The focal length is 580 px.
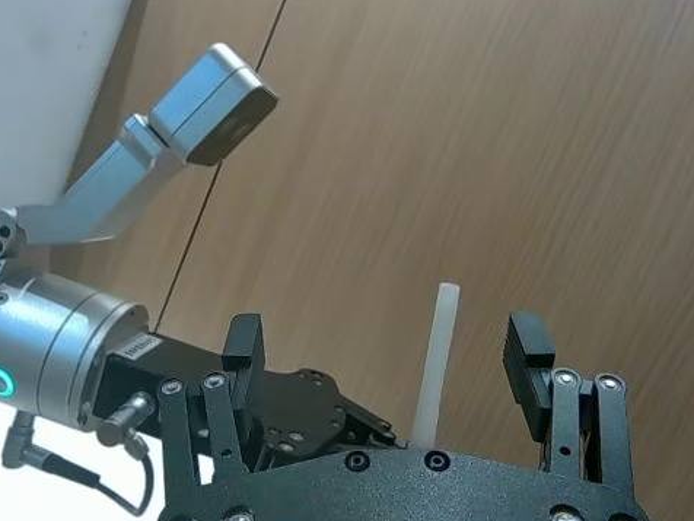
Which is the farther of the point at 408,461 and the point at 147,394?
the point at 147,394

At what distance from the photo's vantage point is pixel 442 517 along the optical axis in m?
0.110

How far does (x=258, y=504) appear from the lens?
11.6 cm

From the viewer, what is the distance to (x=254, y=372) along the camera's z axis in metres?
0.166

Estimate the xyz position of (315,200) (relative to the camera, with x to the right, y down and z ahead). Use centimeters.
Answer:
(-4.0, -7.8, 74.1)

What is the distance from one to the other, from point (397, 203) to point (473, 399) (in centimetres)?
23.0

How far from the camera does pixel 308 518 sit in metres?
0.112

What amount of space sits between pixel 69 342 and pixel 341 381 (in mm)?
473

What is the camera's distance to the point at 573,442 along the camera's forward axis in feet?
0.454

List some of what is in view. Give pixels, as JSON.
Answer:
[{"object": "straw", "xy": [432, 361]}]

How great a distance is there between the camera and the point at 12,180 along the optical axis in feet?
3.923

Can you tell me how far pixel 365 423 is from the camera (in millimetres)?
266

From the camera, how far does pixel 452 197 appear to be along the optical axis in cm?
60.6

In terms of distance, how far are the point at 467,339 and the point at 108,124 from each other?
0.948 m

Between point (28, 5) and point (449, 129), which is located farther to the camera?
point (28, 5)

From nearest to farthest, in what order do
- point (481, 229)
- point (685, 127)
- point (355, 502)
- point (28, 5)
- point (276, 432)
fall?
point (355, 502)
point (276, 432)
point (685, 127)
point (481, 229)
point (28, 5)

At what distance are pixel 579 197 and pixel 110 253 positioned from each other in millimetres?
886

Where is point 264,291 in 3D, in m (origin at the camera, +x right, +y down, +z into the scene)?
(-0.112, 0.041, 0.784)
